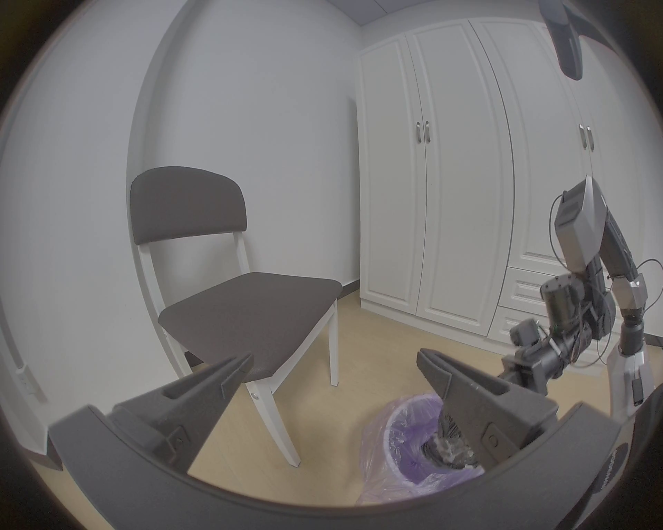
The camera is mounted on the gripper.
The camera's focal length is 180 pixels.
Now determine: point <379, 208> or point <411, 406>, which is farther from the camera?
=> Point <379, 208>
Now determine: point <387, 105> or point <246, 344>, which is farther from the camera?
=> Point <387, 105>
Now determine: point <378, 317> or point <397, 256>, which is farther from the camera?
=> Point <378, 317>
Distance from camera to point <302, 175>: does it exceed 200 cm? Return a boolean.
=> False
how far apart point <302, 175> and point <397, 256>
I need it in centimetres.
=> 70.1 cm
